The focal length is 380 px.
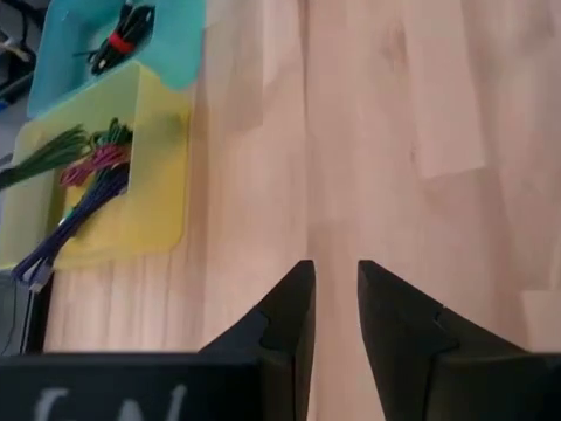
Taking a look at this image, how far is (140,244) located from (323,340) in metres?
0.19

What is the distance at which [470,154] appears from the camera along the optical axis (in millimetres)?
240

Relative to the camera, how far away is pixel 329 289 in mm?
277

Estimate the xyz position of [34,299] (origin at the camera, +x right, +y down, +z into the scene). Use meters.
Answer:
(-0.310, 0.113, 0.493)

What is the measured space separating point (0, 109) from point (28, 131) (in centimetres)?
355.7

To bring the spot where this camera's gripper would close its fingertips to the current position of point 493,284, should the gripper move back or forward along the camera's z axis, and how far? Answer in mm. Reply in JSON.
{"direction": "forward", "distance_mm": 107}

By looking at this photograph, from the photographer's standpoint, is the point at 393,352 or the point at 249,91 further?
the point at 249,91

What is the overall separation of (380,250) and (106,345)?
31.6 centimetres

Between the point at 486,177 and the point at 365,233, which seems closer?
the point at 486,177

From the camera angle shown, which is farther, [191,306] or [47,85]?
[47,85]

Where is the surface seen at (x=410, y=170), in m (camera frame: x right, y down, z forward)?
(0.092, -0.028, 0.261)

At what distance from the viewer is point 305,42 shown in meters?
0.35

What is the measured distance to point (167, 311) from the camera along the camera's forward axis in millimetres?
370

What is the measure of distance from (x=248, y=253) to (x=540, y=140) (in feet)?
0.75

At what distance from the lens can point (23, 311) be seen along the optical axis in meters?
0.49

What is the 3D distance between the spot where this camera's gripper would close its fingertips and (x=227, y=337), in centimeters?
5.2

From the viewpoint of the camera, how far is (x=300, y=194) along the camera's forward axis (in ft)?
1.02

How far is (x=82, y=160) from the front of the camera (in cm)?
44.6

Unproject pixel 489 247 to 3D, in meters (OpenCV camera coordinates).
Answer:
(0.127, 0.022, 0.222)

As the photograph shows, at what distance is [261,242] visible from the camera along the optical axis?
0.32 meters

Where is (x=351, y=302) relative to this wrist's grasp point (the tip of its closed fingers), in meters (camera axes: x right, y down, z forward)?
(0.033, 0.045, 0.156)

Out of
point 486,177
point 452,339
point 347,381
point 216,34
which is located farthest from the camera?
point 216,34

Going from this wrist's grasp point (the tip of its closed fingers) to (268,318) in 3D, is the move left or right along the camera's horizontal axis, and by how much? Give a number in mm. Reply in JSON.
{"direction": "left", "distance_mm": 19}

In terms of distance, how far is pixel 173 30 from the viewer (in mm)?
400

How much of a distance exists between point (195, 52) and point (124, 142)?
0.423 feet

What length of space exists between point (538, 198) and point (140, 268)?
363 mm

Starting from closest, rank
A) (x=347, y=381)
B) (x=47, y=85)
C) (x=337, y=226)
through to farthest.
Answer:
1. (x=347, y=381)
2. (x=337, y=226)
3. (x=47, y=85)
